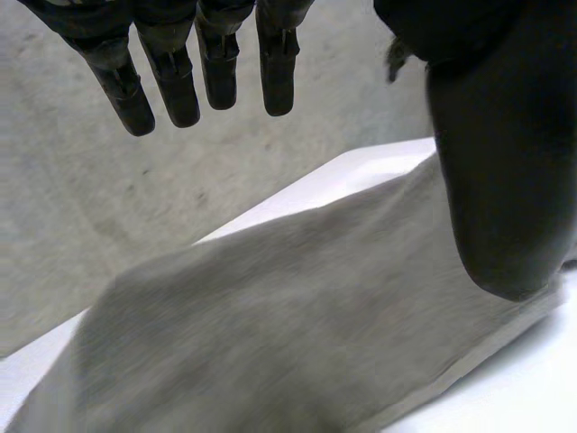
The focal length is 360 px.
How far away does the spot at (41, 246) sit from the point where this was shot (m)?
about 0.571 metres

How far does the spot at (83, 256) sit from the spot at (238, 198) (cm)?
about 32.1 centimetres

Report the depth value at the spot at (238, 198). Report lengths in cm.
about 78.3 centimetres

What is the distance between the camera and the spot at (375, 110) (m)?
about 1.034 metres

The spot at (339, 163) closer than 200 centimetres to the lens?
yes

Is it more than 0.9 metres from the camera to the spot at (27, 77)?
no

